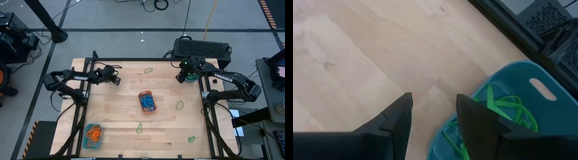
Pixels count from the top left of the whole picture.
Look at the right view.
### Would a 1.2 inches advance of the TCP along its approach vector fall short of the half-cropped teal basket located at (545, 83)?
Yes.

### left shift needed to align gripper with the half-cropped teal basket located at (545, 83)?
No.

